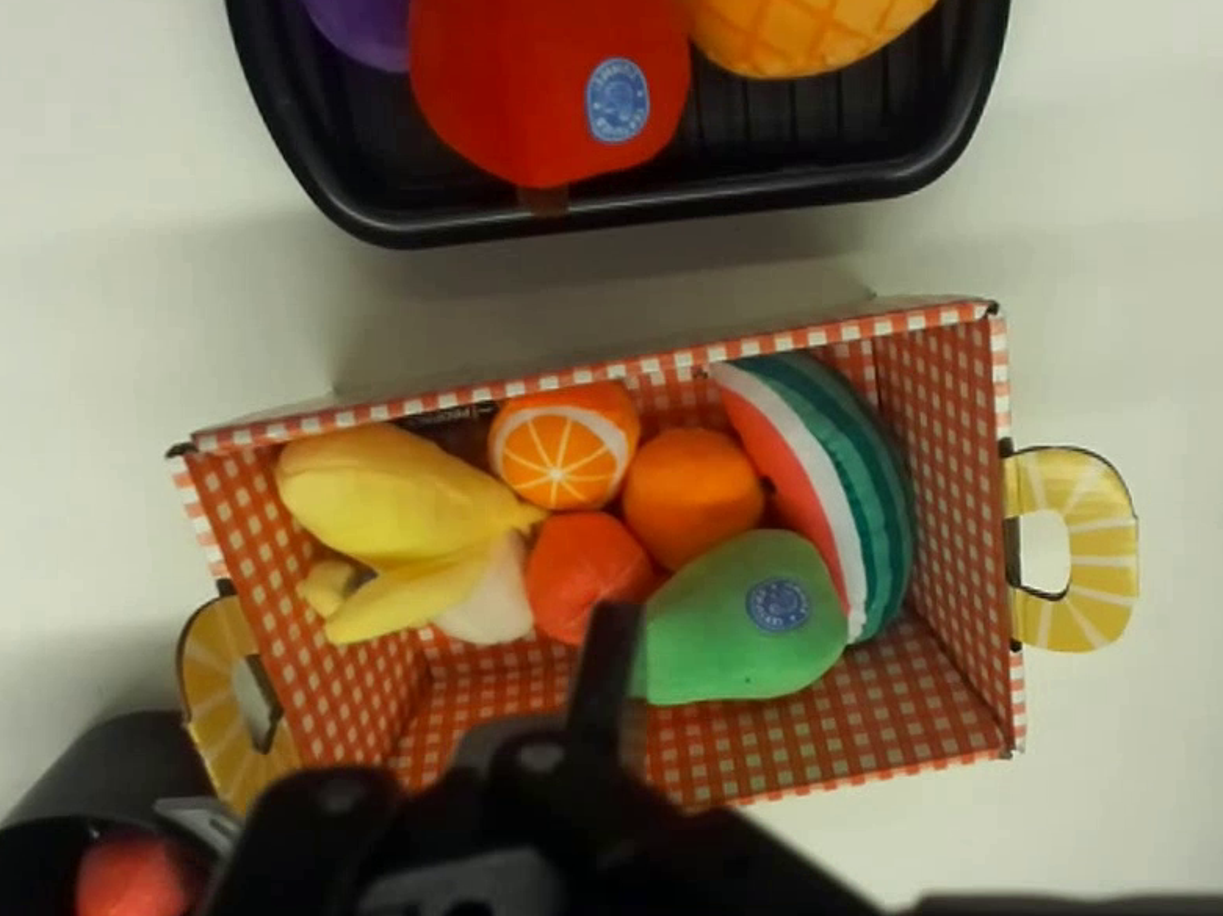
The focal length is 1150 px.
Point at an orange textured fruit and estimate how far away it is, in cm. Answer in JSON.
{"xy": [566, 434], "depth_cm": 41.5}
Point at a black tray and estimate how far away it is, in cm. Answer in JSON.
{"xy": [843, 137], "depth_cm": 42.1}
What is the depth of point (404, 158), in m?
0.411
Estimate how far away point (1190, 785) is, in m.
0.594
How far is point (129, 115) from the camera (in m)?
0.403
